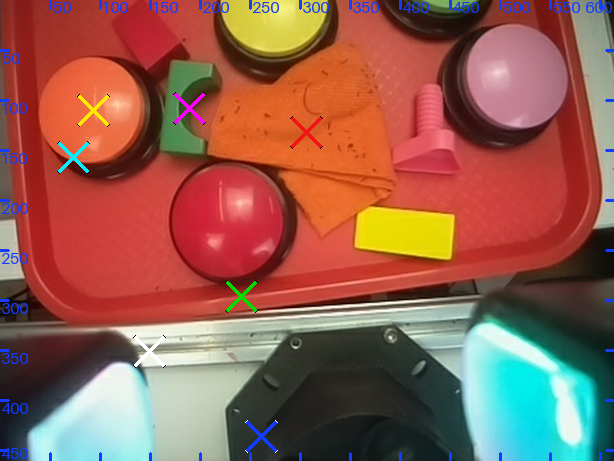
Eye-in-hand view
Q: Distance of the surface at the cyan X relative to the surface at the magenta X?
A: 8.1 cm
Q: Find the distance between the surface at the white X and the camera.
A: 29.9 cm
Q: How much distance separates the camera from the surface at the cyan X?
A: 27.6 cm
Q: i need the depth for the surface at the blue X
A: 27.7 cm
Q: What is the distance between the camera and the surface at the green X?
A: 29.7 cm
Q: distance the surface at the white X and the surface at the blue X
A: 9.3 cm
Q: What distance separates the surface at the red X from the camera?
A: 28.3 cm
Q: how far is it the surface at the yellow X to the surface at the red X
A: 13.7 cm
